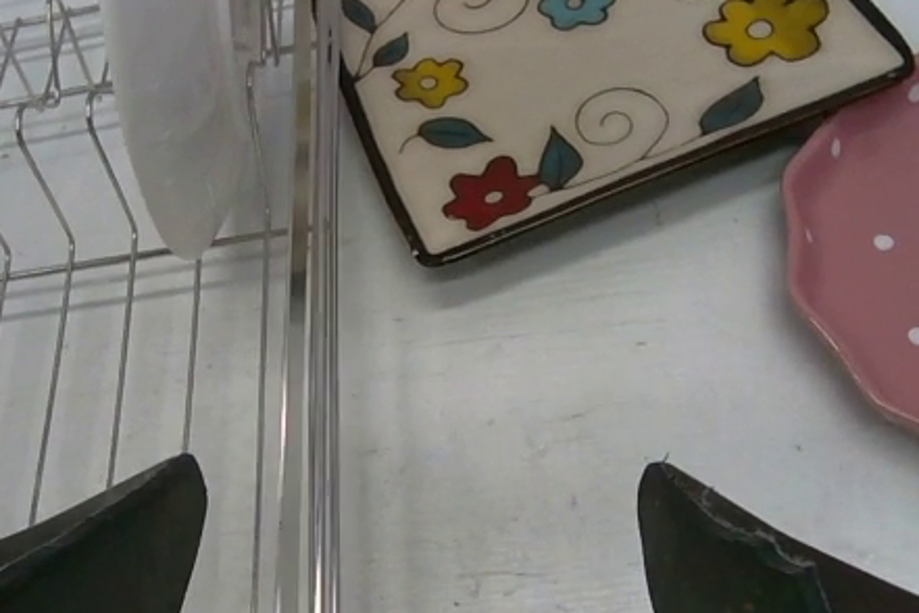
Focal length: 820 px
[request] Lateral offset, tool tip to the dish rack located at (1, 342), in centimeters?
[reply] Left: 20.4 cm.
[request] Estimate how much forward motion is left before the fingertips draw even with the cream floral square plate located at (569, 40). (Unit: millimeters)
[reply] 276 mm.
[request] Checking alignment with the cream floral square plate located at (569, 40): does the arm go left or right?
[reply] Right.
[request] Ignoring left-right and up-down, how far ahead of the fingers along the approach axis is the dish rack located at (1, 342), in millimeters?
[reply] 172 mm.
